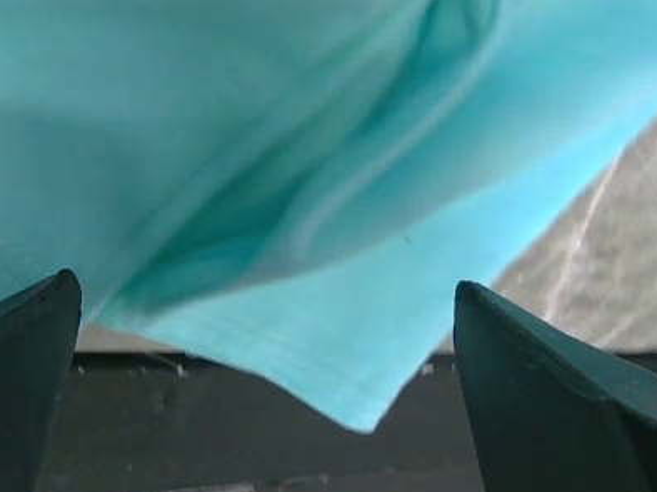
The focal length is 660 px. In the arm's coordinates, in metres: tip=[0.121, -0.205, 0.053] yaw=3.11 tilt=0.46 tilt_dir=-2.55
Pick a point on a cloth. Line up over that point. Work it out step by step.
Cloth: pixel (275, 72)
Going straight down, the gripper lands at: (210, 192)
Gap right in the image ≈ 0.019 m
Gap up in the image ≈ 0.033 m
Image right, in the arm's axes = (cos(yaw), sin(yaw)) = (cos(3.11), sin(3.11)) = (-1.000, 0.032)
Image up, in the arm's axes = (-sin(yaw), cos(yaw)) = (-0.032, -1.000)
Move = gap right · image right + gap up · image up = 0.019 · (-1.000, 0.032) + 0.033 · (-0.032, -1.000) = (-0.020, -0.032) m
New position = tip + move = (0.121, -0.205) + (-0.020, -0.032) = (0.101, -0.237) m
Length of the move = √((-0.020)² + (-0.032)²) = 0.038 m
Lined up before moving (within 0.02 m)? 0.038 ≥ 0.02, so no
